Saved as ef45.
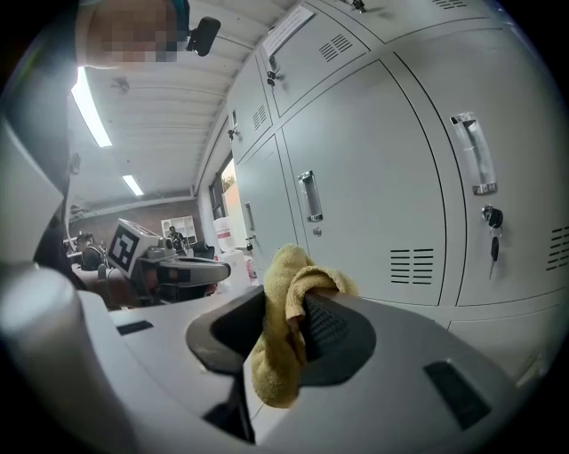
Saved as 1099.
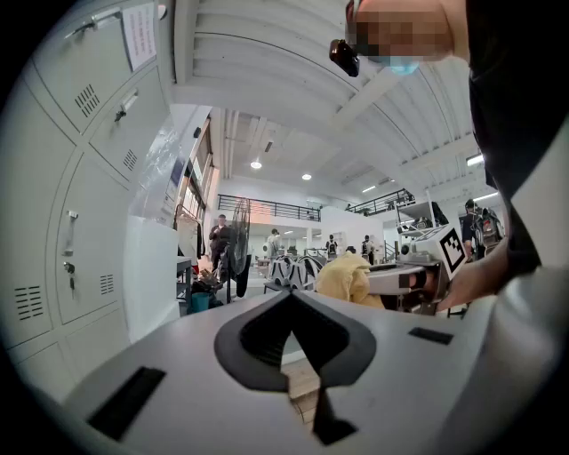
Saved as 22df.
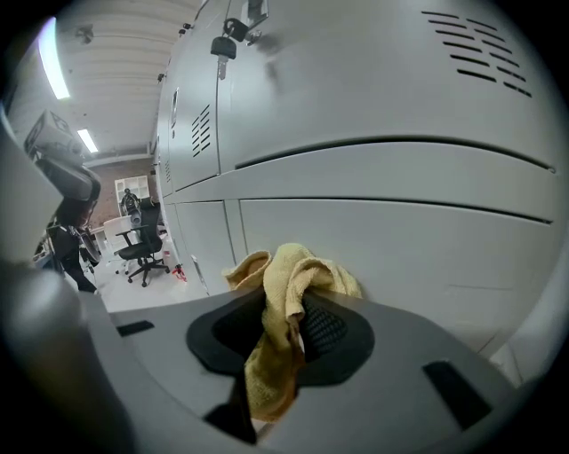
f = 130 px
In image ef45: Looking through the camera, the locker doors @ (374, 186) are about 0.19 metres away.
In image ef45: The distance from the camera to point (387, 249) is 0.19 metres.
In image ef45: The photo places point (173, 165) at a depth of 2.57 metres.
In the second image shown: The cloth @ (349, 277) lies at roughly 0.16 metres from the camera.
